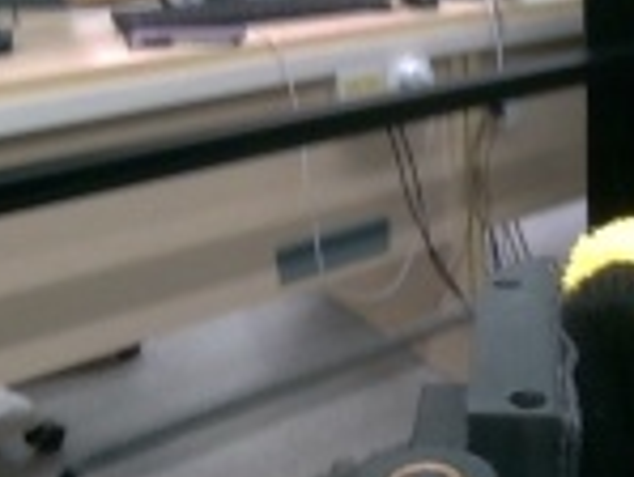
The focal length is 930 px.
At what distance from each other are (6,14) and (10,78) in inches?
17.65

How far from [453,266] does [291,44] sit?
52.8cm

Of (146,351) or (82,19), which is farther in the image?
(146,351)

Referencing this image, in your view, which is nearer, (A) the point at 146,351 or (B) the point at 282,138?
(B) the point at 282,138

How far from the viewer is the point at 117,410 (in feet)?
6.288

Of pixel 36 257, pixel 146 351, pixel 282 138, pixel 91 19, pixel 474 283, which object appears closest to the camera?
pixel 282 138

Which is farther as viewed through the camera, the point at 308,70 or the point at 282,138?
the point at 308,70

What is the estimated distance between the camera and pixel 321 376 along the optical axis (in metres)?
1.925

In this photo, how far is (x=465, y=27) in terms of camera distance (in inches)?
61.40

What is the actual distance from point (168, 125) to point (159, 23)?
22.0 cm

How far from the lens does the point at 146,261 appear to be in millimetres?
1463

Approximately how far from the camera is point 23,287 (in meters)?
1.394

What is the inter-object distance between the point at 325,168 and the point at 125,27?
363 millimetres

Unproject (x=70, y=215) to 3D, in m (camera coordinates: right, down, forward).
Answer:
(-0.332, -0.030, 1.397)

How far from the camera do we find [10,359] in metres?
1.412

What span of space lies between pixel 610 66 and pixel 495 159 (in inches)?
14.24

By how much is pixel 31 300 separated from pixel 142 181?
1.456 ft

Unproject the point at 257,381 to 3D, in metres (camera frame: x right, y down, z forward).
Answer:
(-0.112, 0.294, 1.955)

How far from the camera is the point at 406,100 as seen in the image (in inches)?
46.00

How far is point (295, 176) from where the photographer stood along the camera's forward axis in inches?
60.18

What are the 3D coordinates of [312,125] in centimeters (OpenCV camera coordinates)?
(0.1, -13.0, 110.8)

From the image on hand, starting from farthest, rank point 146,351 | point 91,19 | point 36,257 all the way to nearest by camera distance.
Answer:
1. point 146,351
2. point 91,19
3. point 36,257

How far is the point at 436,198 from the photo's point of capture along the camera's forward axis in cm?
165.6
